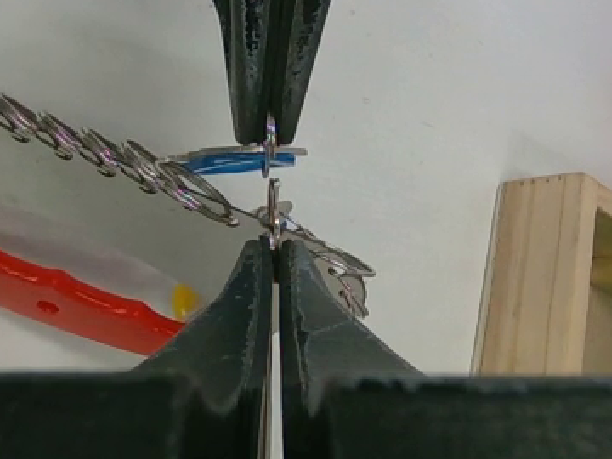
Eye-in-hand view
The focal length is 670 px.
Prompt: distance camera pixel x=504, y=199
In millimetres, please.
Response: about 370 mm

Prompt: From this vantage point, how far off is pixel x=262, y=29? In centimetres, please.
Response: about 12.0 cm

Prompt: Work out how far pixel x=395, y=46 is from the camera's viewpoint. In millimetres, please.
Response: about 329 mm

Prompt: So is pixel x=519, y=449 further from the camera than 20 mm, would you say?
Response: yep

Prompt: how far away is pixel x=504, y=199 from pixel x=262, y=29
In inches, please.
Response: about 10.9 in

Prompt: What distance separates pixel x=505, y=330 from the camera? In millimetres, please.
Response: about 342 mm

